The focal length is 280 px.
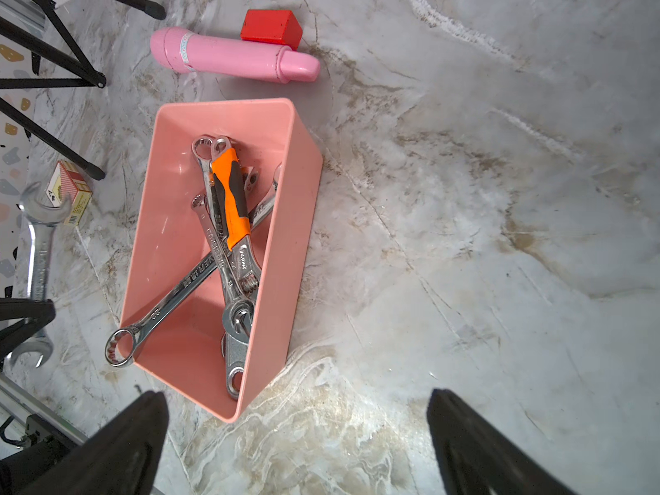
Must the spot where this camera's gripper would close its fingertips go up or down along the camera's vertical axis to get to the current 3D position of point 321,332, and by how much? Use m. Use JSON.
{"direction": "down", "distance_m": 0.027}

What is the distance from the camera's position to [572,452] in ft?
0.678

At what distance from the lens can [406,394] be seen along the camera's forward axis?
0.797ft

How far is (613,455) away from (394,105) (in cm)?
28.0

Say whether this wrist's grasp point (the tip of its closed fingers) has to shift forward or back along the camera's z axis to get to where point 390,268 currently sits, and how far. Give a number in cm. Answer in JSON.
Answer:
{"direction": "forward", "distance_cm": 15.9}

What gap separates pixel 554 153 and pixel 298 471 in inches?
13.14

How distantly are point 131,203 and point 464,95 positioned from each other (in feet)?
1.423

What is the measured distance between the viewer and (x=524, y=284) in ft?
0.724

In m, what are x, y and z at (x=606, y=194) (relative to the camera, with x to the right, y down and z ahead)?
(0.184, -0.033, 0.209)

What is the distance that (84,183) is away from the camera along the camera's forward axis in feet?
1.389

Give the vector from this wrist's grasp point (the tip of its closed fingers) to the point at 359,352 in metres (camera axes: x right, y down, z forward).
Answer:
(0.035, 0.039, 0.163)

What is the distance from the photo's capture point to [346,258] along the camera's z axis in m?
0.267

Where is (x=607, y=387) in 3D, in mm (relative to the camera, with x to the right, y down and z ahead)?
(179, 85, 203)

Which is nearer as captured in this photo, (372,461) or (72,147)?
(372,461)

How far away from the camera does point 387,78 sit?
10.38 inches

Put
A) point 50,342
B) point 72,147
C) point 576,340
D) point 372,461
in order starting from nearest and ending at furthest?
point 576,340
point 372,461
point 50,342
point 72,147

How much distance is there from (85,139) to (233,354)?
18.81 inches

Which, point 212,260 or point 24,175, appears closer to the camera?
point 212,260

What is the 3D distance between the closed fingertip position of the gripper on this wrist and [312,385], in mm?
192

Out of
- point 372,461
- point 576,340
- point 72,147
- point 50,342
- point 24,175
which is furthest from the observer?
point 24,175

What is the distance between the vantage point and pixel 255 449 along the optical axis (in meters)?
0.288

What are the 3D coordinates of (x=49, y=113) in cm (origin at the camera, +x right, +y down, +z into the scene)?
(-55.6, -24.7, 48.8)

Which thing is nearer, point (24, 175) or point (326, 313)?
point (326, 313)

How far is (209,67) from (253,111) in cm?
14.4

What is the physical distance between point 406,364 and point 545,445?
0.097 meters

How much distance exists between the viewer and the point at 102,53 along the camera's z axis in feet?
1.417

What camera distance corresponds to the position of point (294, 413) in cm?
27.5
